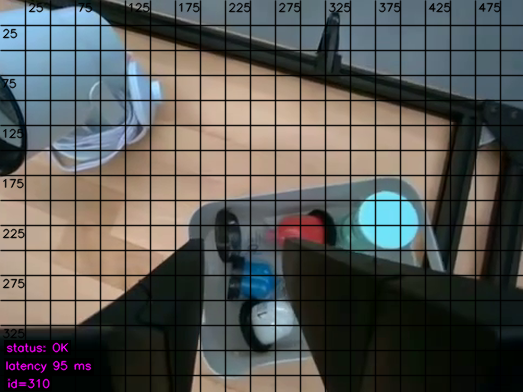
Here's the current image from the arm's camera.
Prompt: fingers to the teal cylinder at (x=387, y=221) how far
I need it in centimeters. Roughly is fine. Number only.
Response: 19

